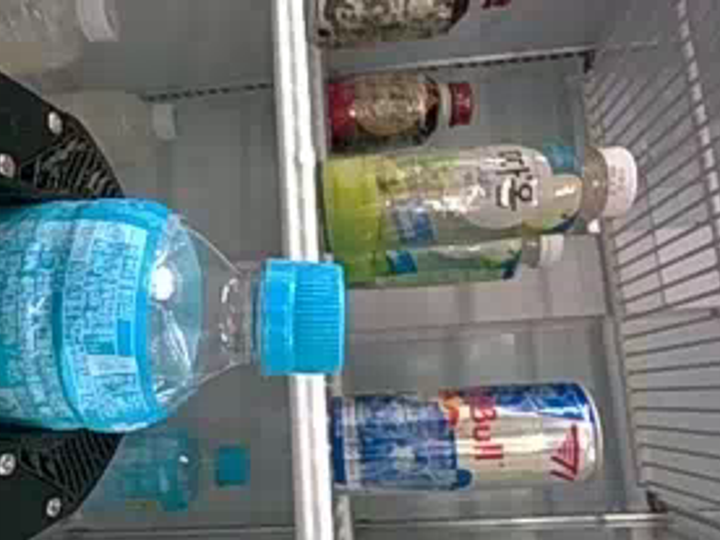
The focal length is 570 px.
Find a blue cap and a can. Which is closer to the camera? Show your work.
Blue cap: pixel (301, 285), depth ≈ 15.3 cm
Can: pixel (504, 436), depth ≈ 27.4 cm
Compare the depths: 15.3 < 27.4
Closer: blue cap
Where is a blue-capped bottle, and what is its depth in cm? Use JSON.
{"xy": [50, 316], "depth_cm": 13.1}
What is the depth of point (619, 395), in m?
0.557
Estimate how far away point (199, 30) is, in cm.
52.3
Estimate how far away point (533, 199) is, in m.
0.307
